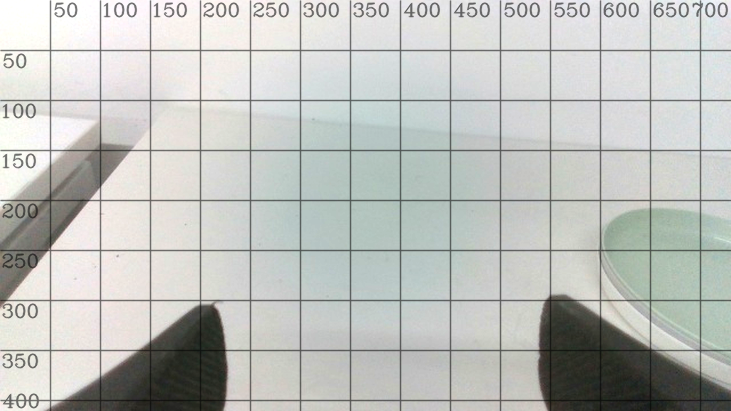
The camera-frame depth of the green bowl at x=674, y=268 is 43.8 centimeters.
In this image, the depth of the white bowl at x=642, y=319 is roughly 36.0 centimeters.
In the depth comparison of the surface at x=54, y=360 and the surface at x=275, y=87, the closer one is the surface at x=54, y=360.
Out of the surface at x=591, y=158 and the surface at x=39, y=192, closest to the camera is the surface at x=39, y=192.
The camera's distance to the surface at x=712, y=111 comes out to 64.5 centimeters.
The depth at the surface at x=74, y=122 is 56.3 centimeters.
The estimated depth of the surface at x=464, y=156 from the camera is 59.6 centimeters.
